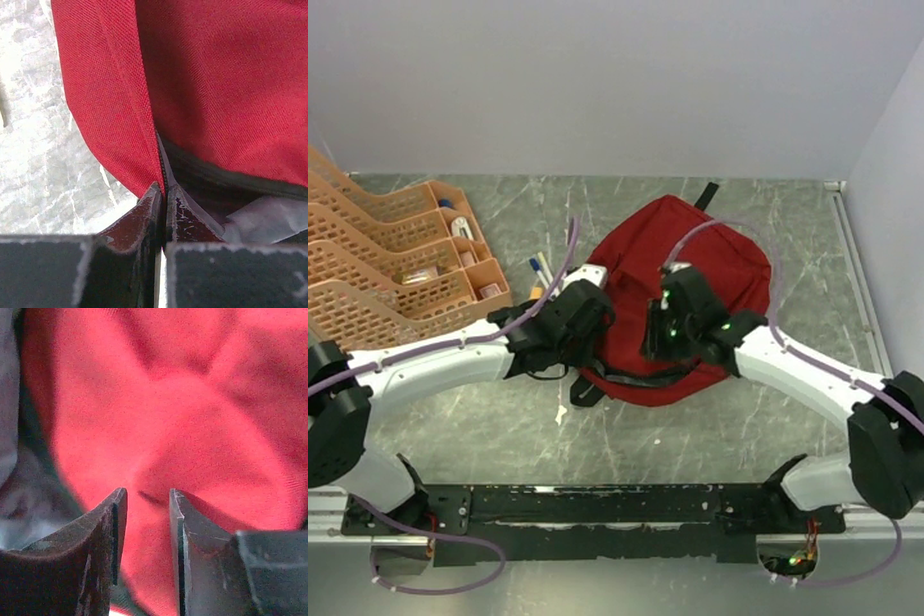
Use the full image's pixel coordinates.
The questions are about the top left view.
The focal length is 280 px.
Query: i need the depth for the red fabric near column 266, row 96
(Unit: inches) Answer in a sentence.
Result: The estimated depth of the red fabric near column 266, row 96 from the camera is 6.9 inches.
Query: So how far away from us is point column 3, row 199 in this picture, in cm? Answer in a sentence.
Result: Measured from the camera, point column 3, row 199 is 23.7 centimetres away.
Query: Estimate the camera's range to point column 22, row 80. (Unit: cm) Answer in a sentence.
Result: Point column 22, row 80 lies at roughly 22.2 centimetres from the camera.
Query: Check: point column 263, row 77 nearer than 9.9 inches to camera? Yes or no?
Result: Yes
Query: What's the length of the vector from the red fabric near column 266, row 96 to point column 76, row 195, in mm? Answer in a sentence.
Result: Point column 76, row 195 lies at a distance from the red fabric near column 266, row 96 of about 169 millimetres.
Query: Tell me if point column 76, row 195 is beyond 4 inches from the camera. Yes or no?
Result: Yes
